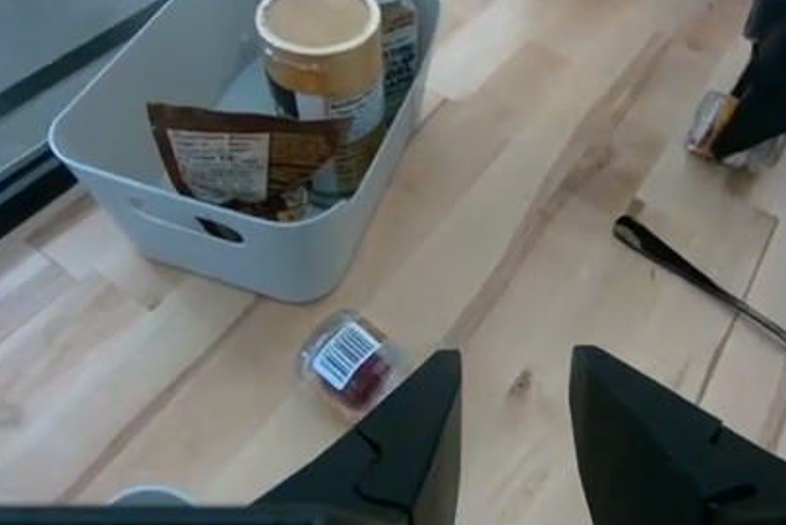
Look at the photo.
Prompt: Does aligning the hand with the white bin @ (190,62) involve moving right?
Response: No.

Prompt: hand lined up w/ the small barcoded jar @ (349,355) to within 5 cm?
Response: No.

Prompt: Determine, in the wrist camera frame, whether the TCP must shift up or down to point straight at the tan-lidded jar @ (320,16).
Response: Up.

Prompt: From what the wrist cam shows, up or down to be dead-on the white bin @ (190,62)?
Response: Up.

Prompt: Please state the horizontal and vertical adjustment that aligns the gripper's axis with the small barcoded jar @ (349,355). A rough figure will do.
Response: Left: 6 cm, then down: 8 cm.

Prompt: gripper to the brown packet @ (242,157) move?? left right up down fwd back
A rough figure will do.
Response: Left: 11 cm, then up: 0 cm, then forward: 18 cm.

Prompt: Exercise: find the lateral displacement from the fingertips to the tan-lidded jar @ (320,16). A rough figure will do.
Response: Left: 8 cm.

